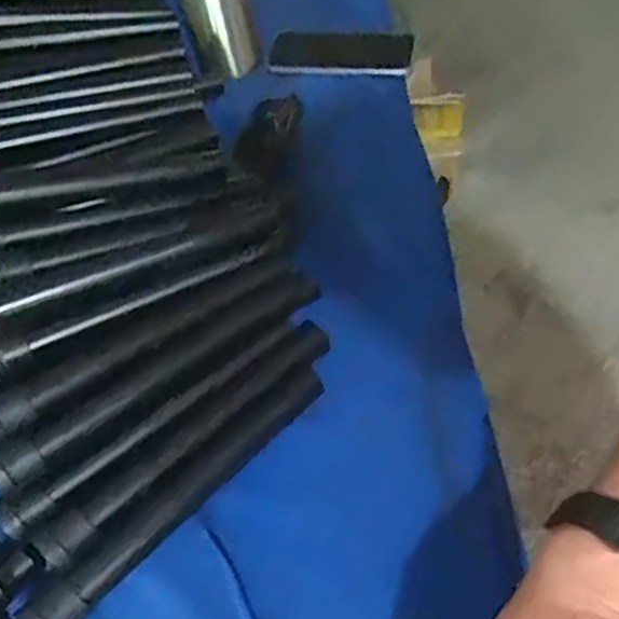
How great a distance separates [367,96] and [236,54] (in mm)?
153

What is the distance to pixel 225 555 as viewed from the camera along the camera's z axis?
1.494 ft

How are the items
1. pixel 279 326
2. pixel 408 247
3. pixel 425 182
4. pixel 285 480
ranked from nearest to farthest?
1. pixel 285 480
2. pixel 279 326
3. pixel 408 247
4. pixel 425 182

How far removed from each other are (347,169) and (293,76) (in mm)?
173

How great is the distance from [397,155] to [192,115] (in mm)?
202

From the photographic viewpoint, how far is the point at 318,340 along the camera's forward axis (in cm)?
55.8

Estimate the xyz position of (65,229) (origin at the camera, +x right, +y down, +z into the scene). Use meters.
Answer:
(-0.198, -0.064, 0.605)

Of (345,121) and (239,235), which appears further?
(345,121)

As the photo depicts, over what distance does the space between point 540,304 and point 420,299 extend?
3.774 feet

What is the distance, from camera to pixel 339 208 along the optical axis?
63.9 centimetres

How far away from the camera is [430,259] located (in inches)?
24.98

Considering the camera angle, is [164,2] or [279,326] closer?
[279,326]

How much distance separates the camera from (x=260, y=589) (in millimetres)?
439

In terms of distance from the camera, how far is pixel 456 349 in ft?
1.914

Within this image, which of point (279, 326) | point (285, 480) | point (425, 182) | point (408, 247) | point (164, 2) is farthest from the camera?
point (164, 2)

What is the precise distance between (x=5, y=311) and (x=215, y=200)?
7.38 inches

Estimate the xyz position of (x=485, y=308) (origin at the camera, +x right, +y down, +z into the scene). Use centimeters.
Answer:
(44.3, 0.0, 174.4)

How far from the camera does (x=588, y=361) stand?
4.613 feet

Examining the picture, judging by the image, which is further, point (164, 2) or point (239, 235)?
point (164, 2)

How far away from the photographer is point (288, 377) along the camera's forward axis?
541 mm

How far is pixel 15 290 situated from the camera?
0.545m

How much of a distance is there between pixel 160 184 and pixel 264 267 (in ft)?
0.408

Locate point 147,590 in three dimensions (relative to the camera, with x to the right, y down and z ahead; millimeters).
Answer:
(-103, 180, 447)
